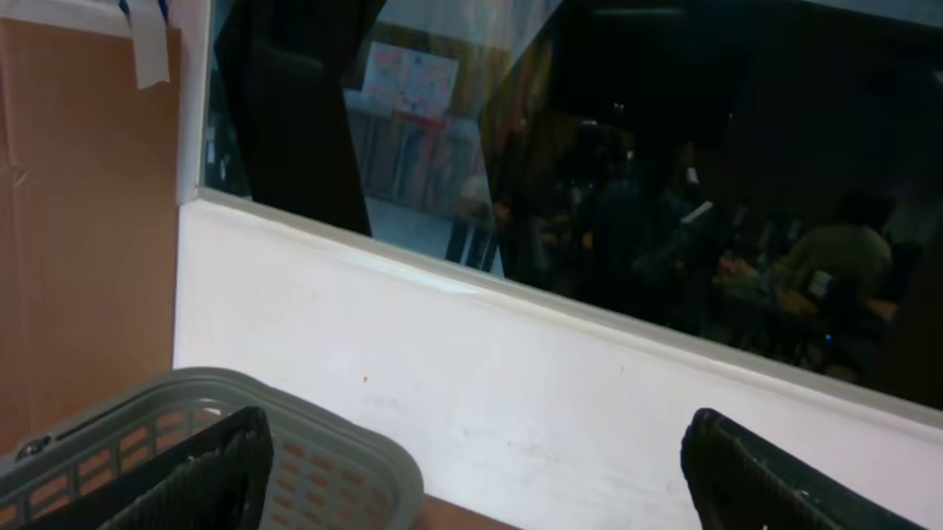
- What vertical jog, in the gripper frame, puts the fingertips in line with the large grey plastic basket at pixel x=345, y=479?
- down 32.6cm
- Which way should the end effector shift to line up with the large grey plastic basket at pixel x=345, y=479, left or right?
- left
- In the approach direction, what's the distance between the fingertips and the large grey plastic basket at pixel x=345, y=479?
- 26.0cm
